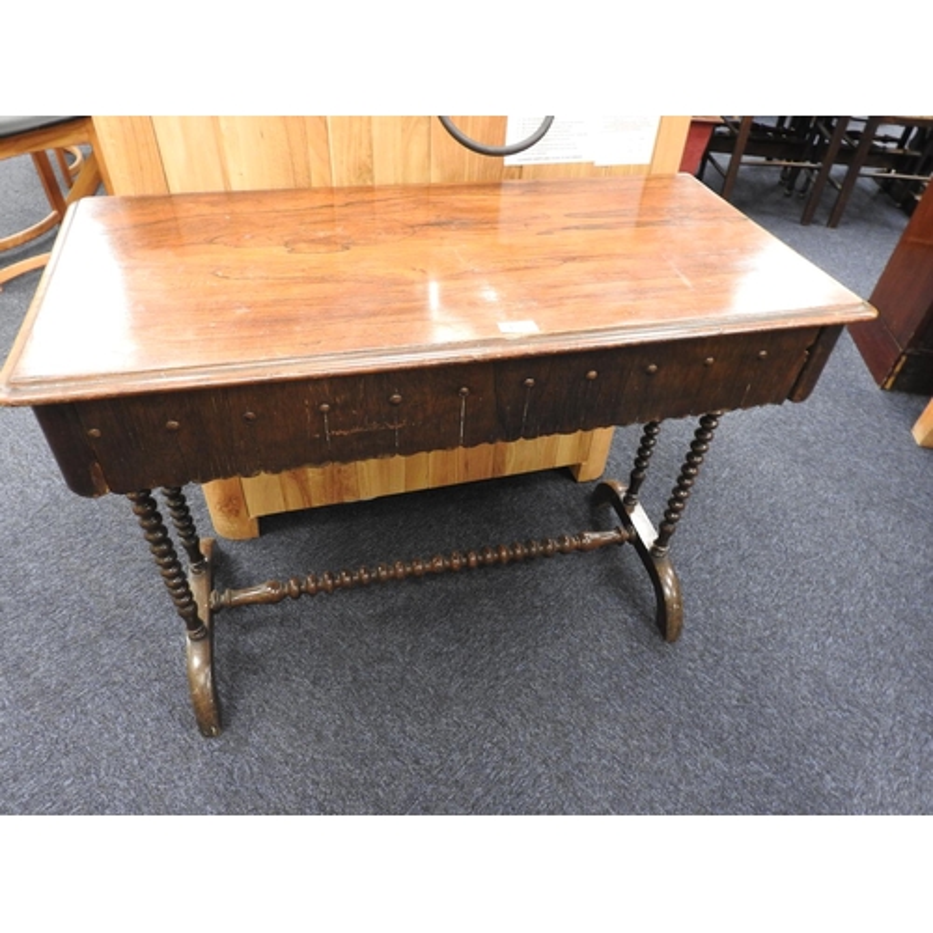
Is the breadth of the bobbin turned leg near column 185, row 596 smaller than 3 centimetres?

no

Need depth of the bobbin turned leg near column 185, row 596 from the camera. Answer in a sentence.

The camera sees the bobbin turned leg near column 185, row 596 at a depth of 131.4 centimetres.

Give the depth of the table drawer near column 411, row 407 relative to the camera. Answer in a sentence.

The camera is separated from the table drawer near column 411, row 407 by 107.4 centimetres.

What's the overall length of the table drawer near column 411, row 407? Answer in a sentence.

The true length of the table drawer near column 411, row 407, not its pixel size, is 93.5 centimetres.

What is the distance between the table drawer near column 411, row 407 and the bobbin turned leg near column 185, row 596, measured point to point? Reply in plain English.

Straight-line distance, the table drawer near column 411, row 407 to the bobbin turned leg near column 185, row 596: 50.4 centimetres.

